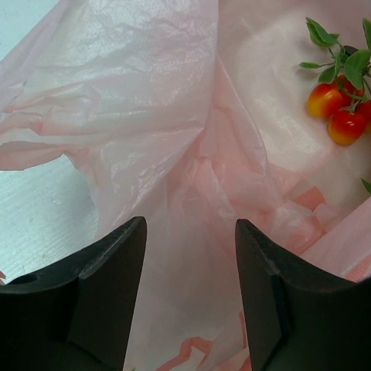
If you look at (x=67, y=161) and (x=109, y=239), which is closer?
(x=109, y=239)

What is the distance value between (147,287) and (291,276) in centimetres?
11.4

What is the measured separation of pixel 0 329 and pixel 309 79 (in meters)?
0.248

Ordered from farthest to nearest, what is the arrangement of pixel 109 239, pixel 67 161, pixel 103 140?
pixel 67 161 → pixel 103 140 → pixel 109 239

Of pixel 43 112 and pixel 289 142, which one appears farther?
pixel 289 142

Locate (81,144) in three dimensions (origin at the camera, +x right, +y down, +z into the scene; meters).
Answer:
(-0.048, -0.019, 0.144)

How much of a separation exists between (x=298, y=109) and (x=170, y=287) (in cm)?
16.1

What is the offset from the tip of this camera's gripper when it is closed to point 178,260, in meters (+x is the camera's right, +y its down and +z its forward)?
(-0.007, 0.023, 0.022)

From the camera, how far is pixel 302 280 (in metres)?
0.070

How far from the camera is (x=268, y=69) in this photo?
236 mm

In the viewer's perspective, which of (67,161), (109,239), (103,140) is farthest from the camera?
(67,161)

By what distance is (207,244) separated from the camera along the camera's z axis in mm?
172

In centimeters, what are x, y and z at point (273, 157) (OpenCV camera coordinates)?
(6.4, -2.0, 21.6)

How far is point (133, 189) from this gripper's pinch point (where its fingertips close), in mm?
32

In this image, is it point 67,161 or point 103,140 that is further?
point 67,161

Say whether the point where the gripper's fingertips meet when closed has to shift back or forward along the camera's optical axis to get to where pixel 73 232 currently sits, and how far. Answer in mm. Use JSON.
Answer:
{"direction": "forward", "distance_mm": 44}

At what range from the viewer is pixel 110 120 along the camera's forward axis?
0.140 m

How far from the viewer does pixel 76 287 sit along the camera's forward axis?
0.240 ft

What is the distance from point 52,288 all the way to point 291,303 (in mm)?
49

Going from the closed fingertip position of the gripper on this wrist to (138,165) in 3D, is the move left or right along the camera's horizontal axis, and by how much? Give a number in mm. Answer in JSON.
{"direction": "left", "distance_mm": 24}

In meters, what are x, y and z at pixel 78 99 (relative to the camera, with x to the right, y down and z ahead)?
(-0.047, -0.038, 0.136)

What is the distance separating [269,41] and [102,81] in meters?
0.167

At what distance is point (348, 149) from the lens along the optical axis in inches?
8.92

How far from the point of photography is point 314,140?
0.224 m

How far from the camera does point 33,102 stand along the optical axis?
13.1 cm

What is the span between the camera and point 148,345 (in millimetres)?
176

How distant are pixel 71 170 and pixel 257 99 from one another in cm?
14.3
